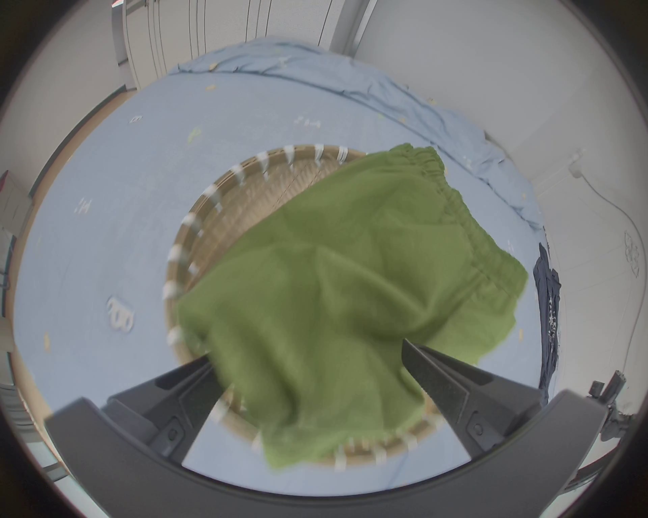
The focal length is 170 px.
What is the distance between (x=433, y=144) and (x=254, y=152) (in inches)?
18.65

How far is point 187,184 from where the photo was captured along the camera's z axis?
0.608 ft

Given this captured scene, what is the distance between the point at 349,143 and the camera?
284 millimetres

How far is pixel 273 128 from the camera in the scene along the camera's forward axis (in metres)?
0.254

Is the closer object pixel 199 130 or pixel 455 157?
pixel 199 130

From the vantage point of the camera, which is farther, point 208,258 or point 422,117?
point 422,117

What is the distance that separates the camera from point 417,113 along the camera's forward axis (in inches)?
14.46

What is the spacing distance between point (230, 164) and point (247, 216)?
0.393ft

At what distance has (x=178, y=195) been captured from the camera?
178 mm

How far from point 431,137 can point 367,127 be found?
22.1 centimetres

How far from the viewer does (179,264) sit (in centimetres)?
9.2

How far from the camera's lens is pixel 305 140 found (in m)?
0.259

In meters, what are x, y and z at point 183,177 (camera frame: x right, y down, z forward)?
(-0.193, -0.113, 0.187)

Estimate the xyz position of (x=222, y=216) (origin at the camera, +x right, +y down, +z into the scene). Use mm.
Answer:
(-87, -37, 136)

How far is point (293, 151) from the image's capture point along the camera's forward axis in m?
0.145

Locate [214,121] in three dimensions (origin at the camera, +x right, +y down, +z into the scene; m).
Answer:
(-0.201, -0.252, 0.234)

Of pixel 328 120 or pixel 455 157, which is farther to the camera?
pixel 455 157

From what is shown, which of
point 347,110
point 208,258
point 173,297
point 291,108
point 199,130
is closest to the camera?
point 173,297

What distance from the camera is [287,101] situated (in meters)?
0.298

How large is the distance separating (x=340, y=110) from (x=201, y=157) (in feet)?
1.043

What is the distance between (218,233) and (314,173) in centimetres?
11.2

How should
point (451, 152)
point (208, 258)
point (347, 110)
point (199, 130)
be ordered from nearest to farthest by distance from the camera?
point (208, 258), point (199, 130), point (347, 110), point (451, 152)

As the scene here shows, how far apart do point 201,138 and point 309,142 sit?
183 mm
